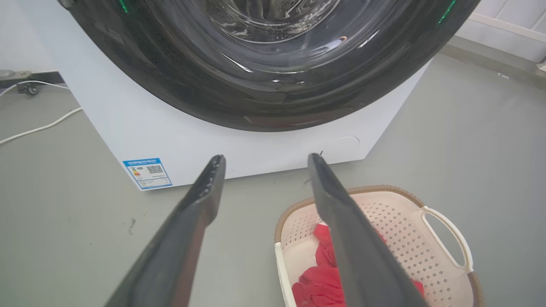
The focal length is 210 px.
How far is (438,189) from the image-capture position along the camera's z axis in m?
0.60

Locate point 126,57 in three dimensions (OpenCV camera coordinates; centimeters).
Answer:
(-17.5, -10.7, 24.2)

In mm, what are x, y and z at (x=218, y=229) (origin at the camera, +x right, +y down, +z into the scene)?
(-125, 193, 484)

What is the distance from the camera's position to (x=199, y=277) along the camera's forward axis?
417 millimetres

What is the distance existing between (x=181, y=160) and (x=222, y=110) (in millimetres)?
188

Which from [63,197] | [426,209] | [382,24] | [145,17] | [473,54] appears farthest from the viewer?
[473,54]

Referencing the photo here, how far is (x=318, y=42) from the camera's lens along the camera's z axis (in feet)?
1.09

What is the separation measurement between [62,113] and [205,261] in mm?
767

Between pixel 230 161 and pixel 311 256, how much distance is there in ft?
0.91

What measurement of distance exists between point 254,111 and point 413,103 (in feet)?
2.85

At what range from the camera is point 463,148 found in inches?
28.84

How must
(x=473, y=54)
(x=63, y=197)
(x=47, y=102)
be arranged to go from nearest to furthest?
(x=63, y=197)
(x=47, y=102)
(x=473, y=54)

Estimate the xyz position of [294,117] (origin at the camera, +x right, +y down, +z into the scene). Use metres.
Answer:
(0.040, -0.051, 0.365)

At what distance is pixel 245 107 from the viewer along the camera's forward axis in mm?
338

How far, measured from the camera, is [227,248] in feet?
1.50

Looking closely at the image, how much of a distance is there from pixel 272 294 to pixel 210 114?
14.38 inches

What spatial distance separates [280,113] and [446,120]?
0.86 metres

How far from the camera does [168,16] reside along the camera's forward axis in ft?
0.80

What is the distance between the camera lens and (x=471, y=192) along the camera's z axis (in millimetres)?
606

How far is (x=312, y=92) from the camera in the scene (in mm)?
346

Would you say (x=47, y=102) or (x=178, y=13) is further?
(x=47, y=102)

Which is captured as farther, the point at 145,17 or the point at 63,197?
the point at 63,197

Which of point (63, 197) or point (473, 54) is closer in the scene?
point (63, 197)
